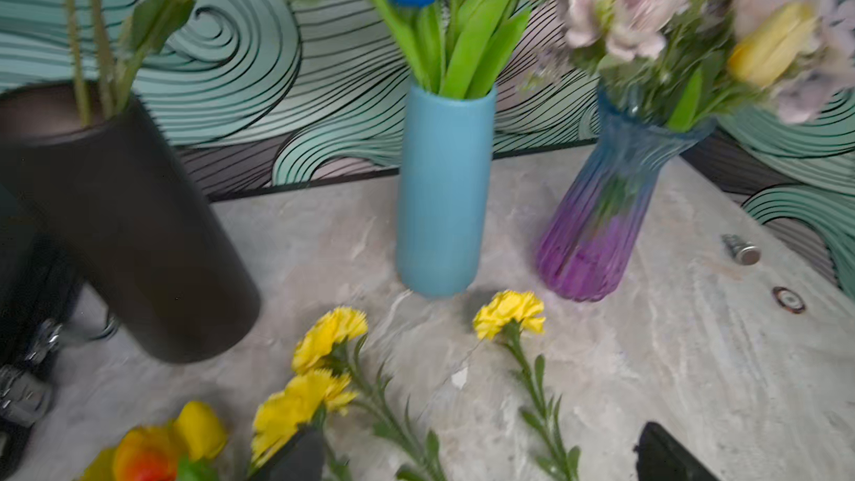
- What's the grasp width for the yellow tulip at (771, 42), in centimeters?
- 3.0 centimeters
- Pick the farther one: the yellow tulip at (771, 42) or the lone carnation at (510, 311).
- the lone carnation
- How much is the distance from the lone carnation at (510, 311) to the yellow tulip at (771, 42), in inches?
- 10.8 inches
